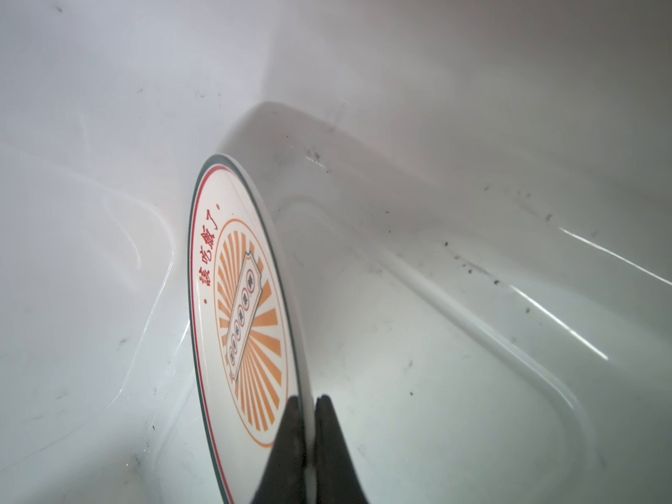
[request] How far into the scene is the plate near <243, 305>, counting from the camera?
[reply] about 6 in
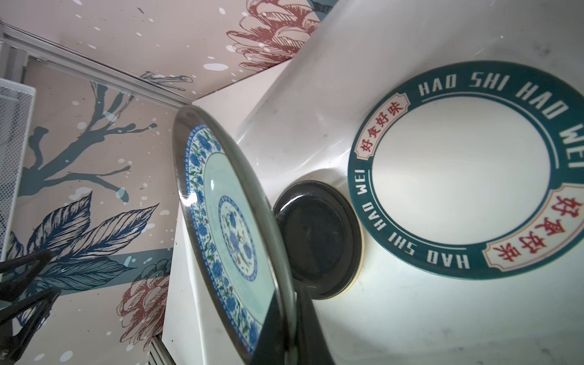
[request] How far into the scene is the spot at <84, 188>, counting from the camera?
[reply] about 21 in
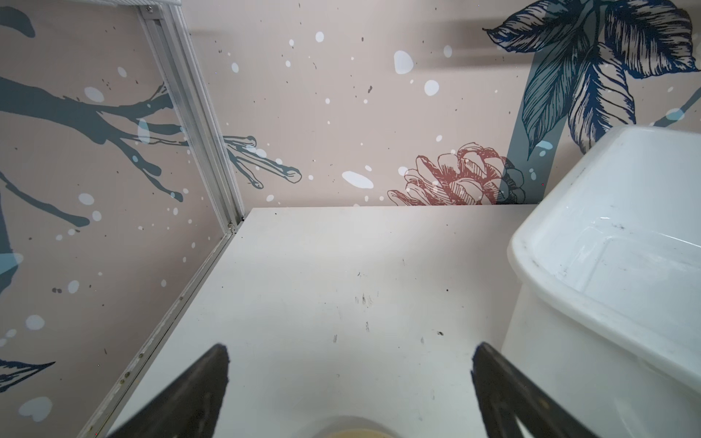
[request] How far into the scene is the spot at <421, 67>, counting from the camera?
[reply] about 15 in
